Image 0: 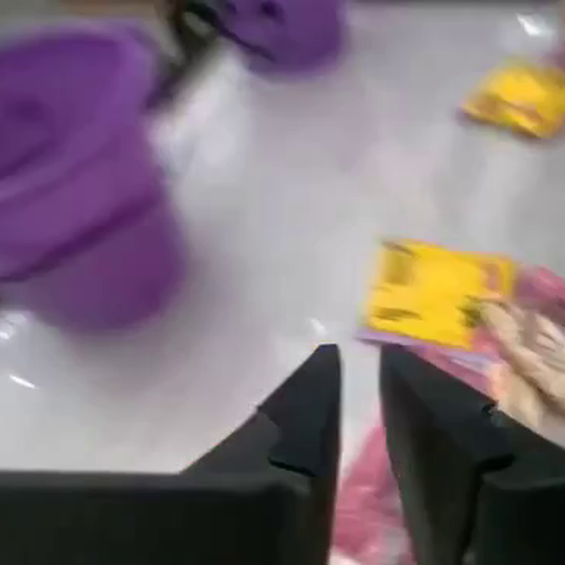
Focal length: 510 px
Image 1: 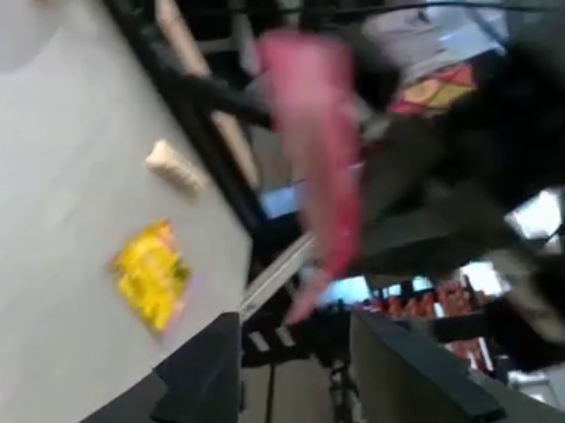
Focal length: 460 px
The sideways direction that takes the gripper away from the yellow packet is right.
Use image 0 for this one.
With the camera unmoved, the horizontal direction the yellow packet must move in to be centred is left.
